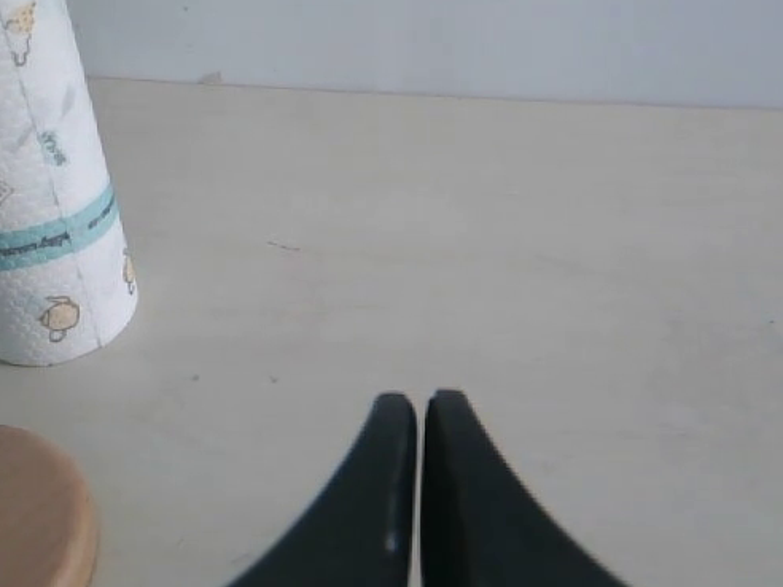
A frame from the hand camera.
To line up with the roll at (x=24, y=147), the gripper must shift left.
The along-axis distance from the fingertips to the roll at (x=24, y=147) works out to 24.0 centimetres.
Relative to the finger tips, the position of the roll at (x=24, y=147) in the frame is higher.
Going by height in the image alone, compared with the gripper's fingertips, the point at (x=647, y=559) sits lower.
